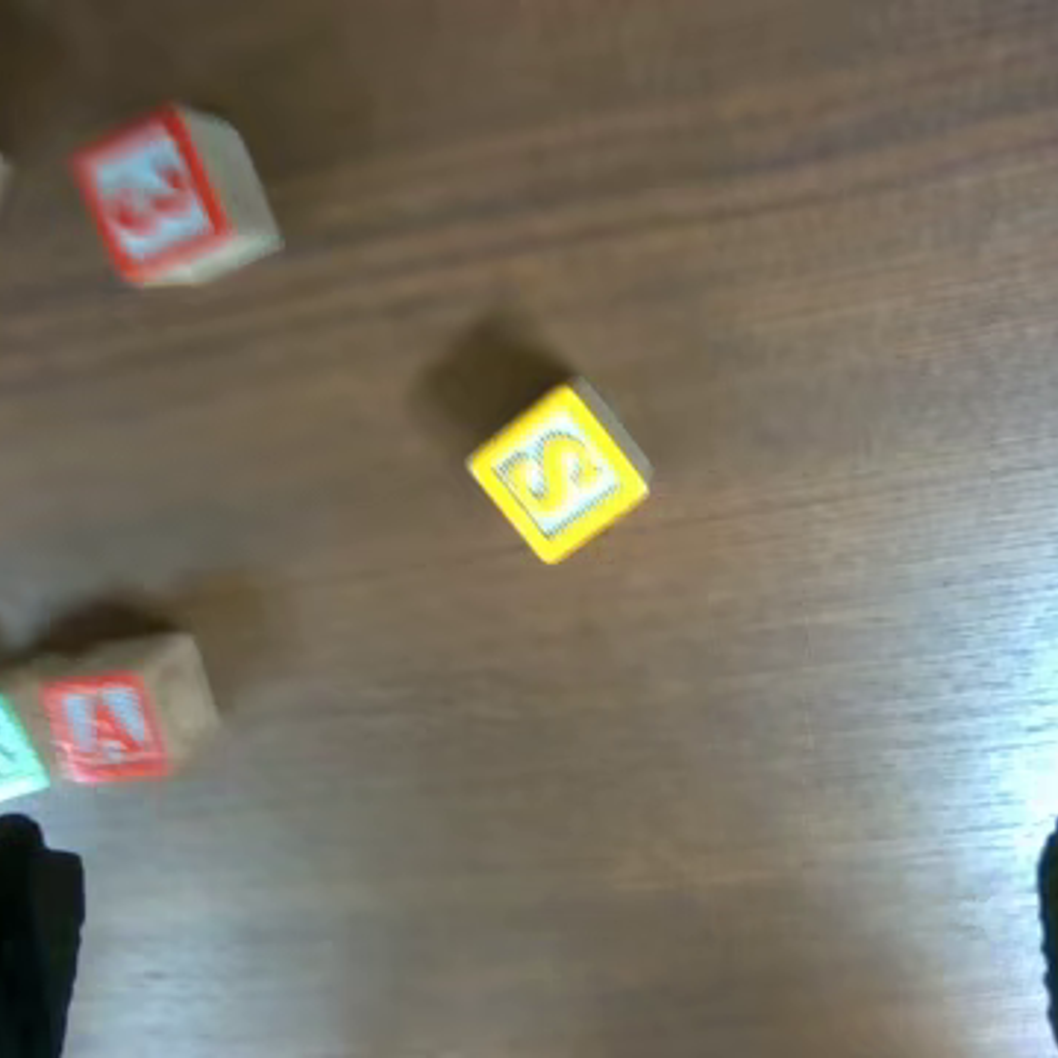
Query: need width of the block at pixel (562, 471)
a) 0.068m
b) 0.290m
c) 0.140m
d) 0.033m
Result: d) 0.033m
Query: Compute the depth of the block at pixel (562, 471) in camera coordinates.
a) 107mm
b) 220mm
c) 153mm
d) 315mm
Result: b) 220mm
